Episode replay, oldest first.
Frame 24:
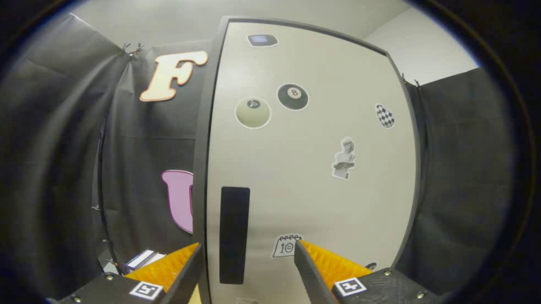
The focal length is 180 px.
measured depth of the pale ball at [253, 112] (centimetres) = 22.7
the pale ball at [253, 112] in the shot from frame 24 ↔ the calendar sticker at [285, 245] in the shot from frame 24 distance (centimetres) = 20.3
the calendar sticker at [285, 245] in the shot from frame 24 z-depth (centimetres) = 20.6
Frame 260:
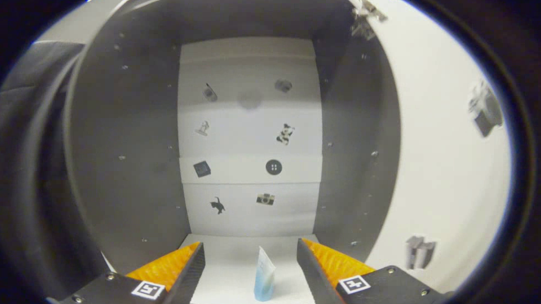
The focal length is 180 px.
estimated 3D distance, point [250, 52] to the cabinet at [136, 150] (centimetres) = 39.1
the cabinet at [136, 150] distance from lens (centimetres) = 24.3
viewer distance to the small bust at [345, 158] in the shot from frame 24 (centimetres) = 24.4
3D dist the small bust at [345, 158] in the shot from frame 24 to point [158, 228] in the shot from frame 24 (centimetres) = 74.4
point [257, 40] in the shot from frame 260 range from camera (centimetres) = 41.2
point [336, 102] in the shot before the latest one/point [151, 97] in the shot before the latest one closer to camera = point [336, 102] in the shot before the latest one
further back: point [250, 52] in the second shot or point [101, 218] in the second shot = point [250, 52] in the second shot
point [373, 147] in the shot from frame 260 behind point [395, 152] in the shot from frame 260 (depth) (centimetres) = 4.9
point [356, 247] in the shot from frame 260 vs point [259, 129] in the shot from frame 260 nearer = point [356, 247] in the shot from frame 260
